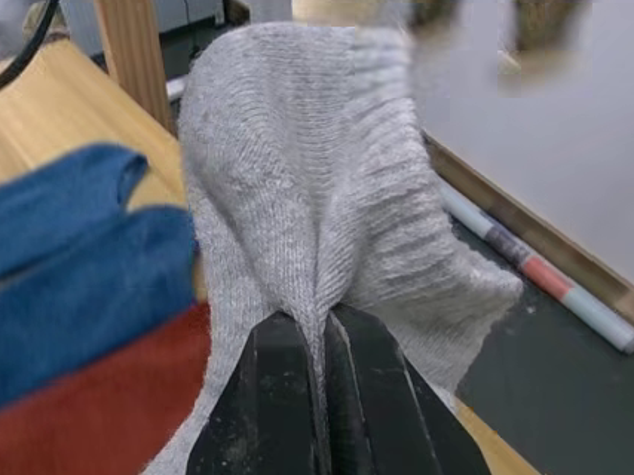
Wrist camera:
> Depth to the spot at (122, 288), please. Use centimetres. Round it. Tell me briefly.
The spot at (122, 288) appears at a camera distance of 33cm.
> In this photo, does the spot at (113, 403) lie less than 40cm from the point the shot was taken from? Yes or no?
yes
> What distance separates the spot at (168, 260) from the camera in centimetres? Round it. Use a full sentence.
The range from the camera to the spot at (168, 260) is 34cm.
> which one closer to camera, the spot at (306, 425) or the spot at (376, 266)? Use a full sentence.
From the camera's viewpoint, the closer of the spot at (306, 425) and the spot at (376, 266) is the spot at (306, 425).
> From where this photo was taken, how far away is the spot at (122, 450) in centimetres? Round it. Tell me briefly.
The spot at (122, 450) appears at a camera distance of 27cm.
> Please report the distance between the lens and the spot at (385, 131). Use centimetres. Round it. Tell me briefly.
The spot at (385, 131) sits 11cm from the camera.
